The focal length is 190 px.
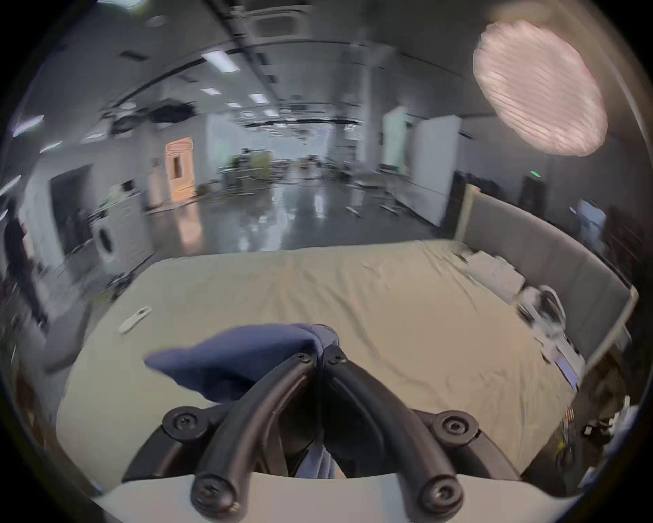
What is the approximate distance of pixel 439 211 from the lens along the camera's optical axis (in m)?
2.595

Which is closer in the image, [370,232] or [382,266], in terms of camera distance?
[382,266]

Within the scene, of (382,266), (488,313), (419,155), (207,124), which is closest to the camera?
(488,313)

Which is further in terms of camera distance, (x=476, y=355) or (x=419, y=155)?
(x=419, y=155)

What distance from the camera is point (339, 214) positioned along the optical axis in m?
3.287

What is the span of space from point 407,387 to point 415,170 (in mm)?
3735

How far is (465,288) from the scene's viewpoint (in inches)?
25.85

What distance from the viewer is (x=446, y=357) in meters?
0.414

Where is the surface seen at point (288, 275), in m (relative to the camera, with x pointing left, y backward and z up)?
(0.157, -0.789, -0.053)

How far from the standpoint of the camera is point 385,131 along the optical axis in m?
3.642

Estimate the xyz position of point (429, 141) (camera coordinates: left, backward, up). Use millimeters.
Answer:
(-1688, -2482, 1982)

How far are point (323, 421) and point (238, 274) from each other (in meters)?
0.816

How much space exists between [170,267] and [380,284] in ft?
3.667

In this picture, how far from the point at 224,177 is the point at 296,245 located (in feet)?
17.550

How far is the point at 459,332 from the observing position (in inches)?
18.87

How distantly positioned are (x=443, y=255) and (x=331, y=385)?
102.6cm

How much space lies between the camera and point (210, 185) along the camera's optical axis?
5.534 meters

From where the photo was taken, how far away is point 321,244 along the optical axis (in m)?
2.250

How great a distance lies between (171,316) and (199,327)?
0.167m

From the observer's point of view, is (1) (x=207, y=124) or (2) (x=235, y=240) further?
(1) (x=207, y=124)

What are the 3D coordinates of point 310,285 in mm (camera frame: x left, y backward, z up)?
(62, -725, -86)

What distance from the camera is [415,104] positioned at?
450.3 centimetres

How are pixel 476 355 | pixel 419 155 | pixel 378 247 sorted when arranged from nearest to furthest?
pixel 476 355 < pixel 378 247 < pixel 419 155
